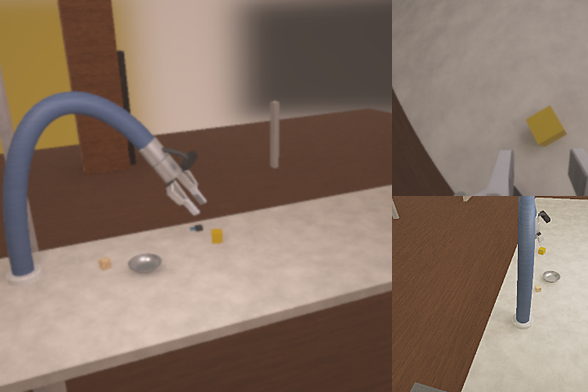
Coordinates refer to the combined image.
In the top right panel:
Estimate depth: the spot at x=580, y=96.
about 238 mm
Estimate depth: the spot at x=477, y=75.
about 325 mm
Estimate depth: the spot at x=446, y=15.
about 431 mm
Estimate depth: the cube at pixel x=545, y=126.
about 214 mm
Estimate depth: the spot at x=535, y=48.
about 293 mm
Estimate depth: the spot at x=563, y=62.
about 264 mm
